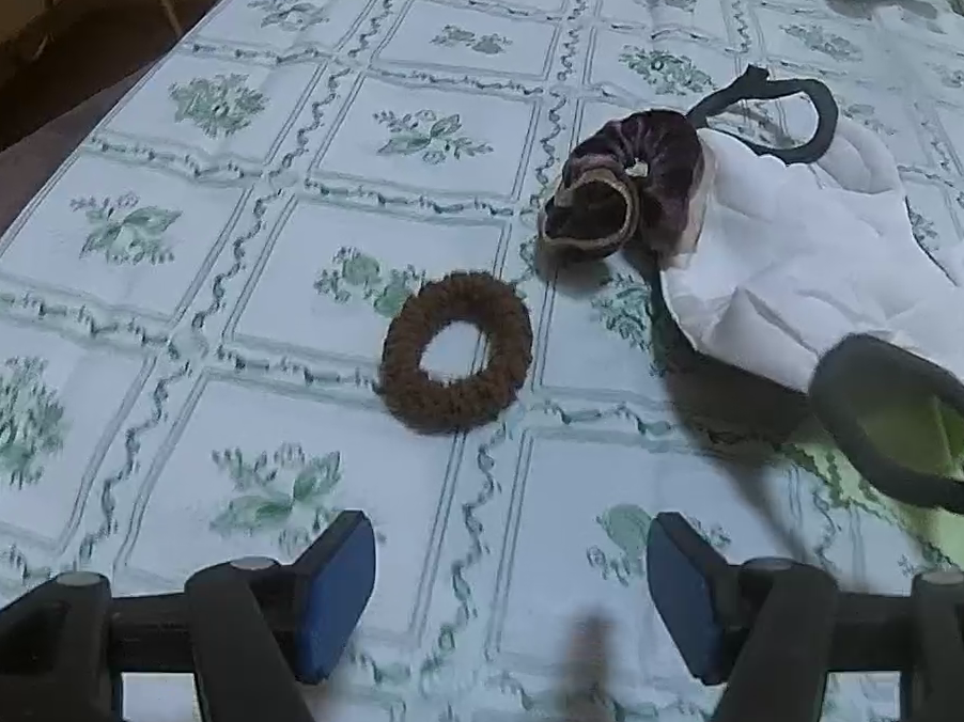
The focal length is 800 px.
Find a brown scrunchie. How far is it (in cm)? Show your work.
Position in the image: (436, 406)
Edges: (385, 340), (529, 364)
Span in pixels = √((529 − 385)² + (364 − 340)²) = 146 px
Physical span ≈ 4.4 cm
Depth = focal length × physical span / span in pixels = 800 × 4.4 / 146 = 24.1 cm
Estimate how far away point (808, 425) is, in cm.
24.1
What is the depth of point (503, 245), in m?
0.285
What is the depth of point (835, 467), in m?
0.231
